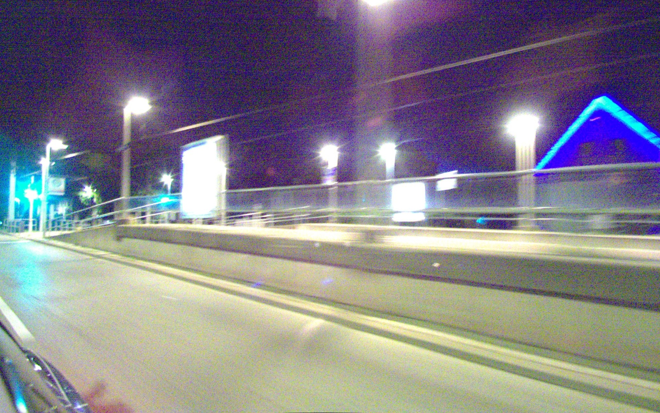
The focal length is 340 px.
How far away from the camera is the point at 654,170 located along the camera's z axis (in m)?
26.7

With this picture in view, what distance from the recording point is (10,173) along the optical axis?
25.8 m

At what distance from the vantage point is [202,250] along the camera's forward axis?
317 inches

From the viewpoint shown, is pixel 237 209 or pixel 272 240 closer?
pixel 272 240

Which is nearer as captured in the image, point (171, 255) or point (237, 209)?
point (237, 209)

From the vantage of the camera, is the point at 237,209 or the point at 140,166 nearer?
the point at 237,209

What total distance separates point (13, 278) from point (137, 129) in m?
51.4

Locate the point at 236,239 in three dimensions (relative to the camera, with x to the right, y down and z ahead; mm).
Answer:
(-1800, 674, 6983)

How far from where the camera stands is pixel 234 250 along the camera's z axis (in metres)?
7.16

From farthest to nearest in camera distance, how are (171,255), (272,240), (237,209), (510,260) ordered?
(171,255) > (237,209) > (272,240) > (510,260)

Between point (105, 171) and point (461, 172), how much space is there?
65637 mm

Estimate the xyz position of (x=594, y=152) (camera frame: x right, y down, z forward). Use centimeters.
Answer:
(2293, -432, 2919)

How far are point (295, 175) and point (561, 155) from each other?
33134 mm

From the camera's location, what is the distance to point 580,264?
10.7 ft

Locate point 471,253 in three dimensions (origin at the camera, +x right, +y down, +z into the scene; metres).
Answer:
(1.68, 0.54, 3.93)

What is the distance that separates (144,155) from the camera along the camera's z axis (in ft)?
159

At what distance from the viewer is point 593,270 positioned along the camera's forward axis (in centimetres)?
322

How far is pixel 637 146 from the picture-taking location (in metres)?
27.3

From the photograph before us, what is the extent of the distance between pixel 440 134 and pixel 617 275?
10.8 meters

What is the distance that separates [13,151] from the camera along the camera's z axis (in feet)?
85.0

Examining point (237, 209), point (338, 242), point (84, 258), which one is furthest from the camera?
point (84, 258)

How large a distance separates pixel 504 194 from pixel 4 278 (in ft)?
141

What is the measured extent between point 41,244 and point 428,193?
57.3ft
